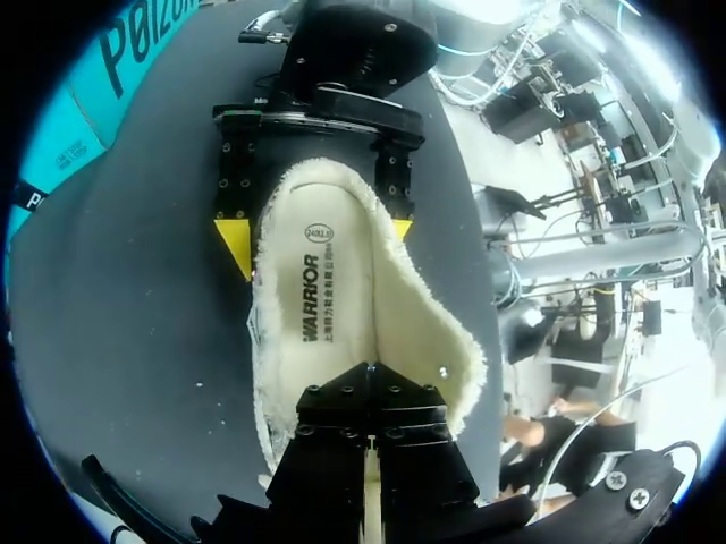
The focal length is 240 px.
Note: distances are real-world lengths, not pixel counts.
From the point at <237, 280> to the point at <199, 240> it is 4.2 cm.
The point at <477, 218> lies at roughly 23.6 cm from the camera.
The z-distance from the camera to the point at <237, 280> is 14.3 cm.
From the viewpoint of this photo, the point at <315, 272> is 14.0 cm away.
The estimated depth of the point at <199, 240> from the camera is 13.3 cm.
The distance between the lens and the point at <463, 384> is 7.8 cm.
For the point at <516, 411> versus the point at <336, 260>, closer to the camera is the point at <336, 260>.
